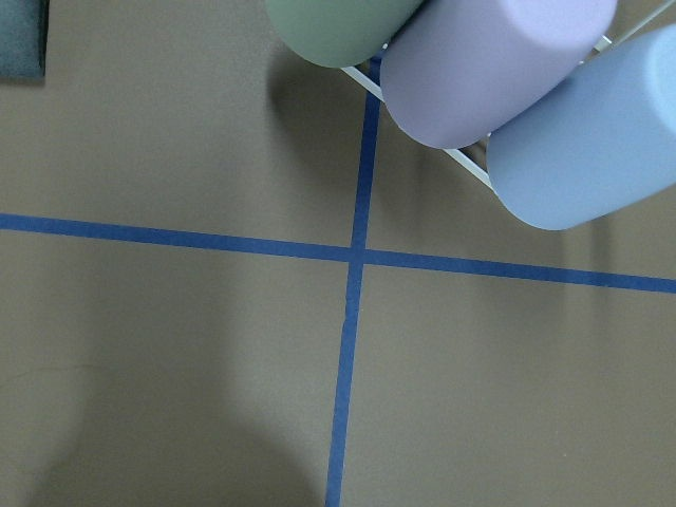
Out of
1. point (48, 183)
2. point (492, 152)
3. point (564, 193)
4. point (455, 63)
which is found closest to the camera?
point (455, 63)

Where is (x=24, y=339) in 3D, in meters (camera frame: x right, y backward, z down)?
(-0.205, -0.317, 0.057)

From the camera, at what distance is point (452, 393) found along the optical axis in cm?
34.2

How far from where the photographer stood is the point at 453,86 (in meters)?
0.225

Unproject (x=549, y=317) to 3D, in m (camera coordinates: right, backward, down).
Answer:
(0.150, -0.347, 0.047)

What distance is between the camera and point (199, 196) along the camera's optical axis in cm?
32.6

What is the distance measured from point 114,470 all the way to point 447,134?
0.299 m

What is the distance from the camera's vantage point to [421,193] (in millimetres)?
339

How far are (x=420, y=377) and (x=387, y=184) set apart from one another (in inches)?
5.37

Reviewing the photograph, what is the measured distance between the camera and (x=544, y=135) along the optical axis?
234 mm

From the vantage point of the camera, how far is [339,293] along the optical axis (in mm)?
335

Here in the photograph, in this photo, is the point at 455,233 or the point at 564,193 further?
the point at 455,233

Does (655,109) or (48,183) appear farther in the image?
(48,183)

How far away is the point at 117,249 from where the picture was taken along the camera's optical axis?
1.056ft

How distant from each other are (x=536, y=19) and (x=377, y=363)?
0.755 ft

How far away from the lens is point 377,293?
0.337 metres

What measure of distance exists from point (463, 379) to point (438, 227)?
10.8 centimetres

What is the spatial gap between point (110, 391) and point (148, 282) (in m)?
0.076

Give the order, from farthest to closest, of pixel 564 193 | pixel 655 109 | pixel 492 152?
pixel 492 152, pixel 564 193, pixel 655 109

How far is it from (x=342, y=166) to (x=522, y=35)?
6.45 inches

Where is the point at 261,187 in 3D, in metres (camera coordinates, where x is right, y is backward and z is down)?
(-0.053, -0.329, -0.043)

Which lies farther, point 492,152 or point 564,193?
point 492,152

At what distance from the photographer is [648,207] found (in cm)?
35.3
